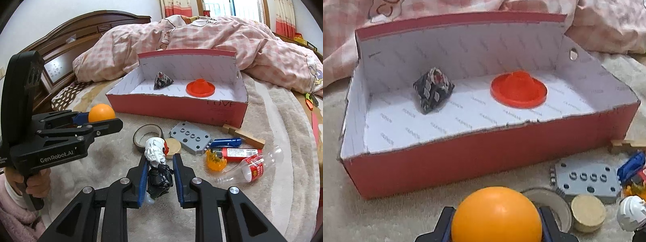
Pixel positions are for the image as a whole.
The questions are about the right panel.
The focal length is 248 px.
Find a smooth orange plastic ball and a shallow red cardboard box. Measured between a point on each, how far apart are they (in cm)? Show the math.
Smooth orange plastic ball: pixel (496, 229), depth ≈ 9.1 cm
Shallow red cardboard box: pixel (490, 156), depth ≈ 20.0 cm
Offset in the image plane ≈ 2.5 cm
Depth offset = 20.0 - 9.1 = 10.9 cm
Total distance = √(offset in the image plane² + depth offset²) = √(2.5² + 10.9²) = 11.2 cm
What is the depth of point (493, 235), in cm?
9.0
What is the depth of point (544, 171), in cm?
22.2
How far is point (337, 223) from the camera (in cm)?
16.5
